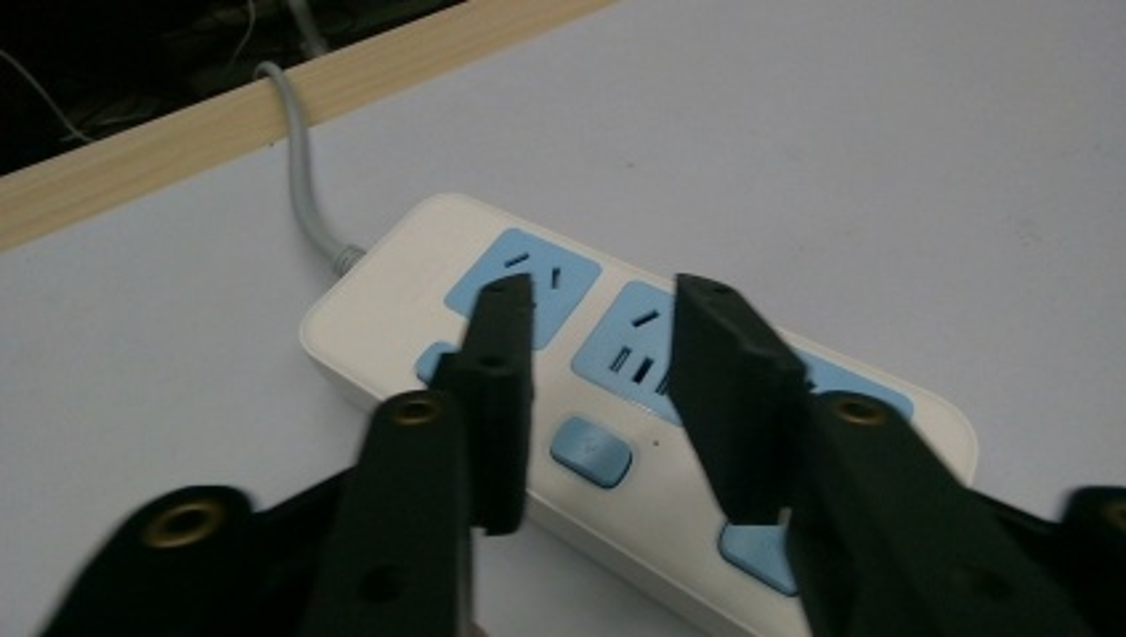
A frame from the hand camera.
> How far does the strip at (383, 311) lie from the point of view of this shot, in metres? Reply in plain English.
Relative to the camera, the strip at (383, 311) sits at a depth of 0.162 metres.
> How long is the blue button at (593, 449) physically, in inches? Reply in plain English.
Based on the photo, the length of the blue button at (593, 449) is estimated at 0.7 inches.
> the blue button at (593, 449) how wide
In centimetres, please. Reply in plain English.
The breadth of the blue button at (593, 449) is about 1.2 centimetres.
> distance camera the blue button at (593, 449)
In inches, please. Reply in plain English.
Measured from the camera, the blue button at (593, 449) is 5.2 inches away.
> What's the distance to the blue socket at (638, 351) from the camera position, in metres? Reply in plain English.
The blue socket at (638, 351) has a depth from the camera of 0.147 metres.
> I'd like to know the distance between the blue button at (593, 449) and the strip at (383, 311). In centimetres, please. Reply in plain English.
The actual distance between the blue button at (593, 449) and the strip at (383, 311) is close to 7.2 centimetres.
